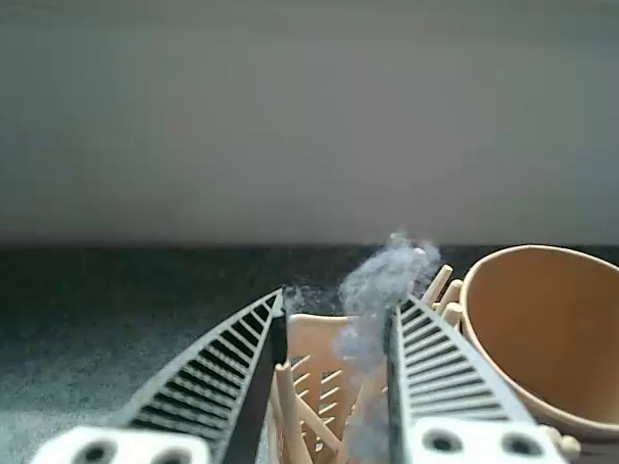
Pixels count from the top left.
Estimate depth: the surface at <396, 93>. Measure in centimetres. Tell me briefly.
From the viewpoint of this photo, the surface at <396, 93> is 35.9 cm away.

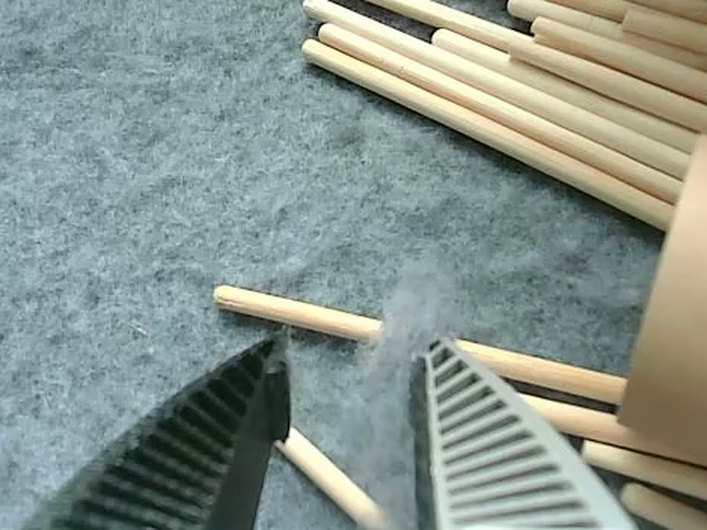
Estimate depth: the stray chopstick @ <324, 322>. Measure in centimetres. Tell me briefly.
From the viewpoint of this photo, the stray chopstick @ <324, 322> is 16.0 cm away.

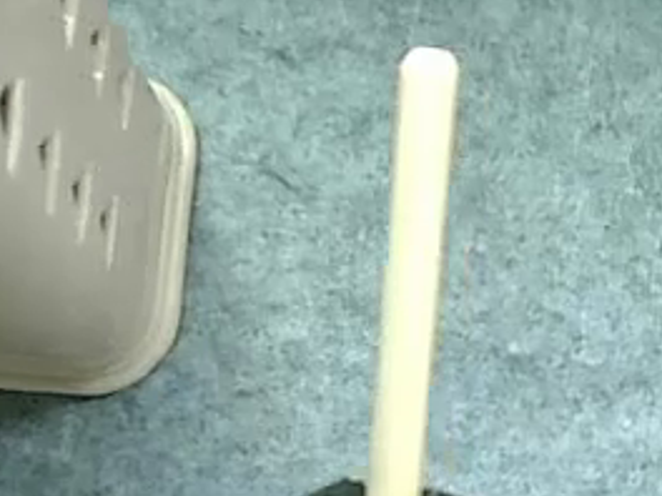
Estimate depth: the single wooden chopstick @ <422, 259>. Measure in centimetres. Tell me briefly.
From the viewpoint of this photo, the single wooden chopstick @ <422, 259> is 12.9 cm away.

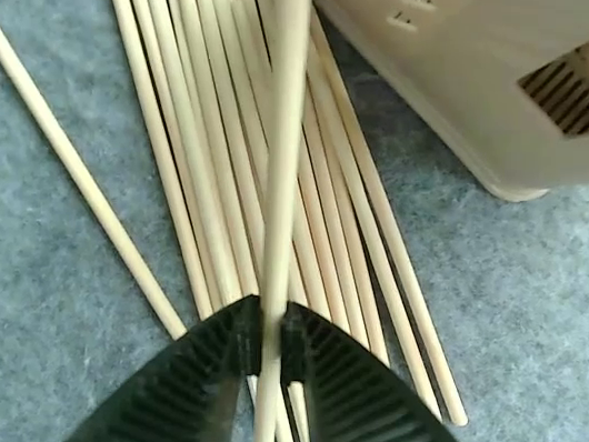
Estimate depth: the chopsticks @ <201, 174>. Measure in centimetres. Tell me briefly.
From the viewpoint of this photo, the chopsticks @ <201, 174> is 17.8 cm away.

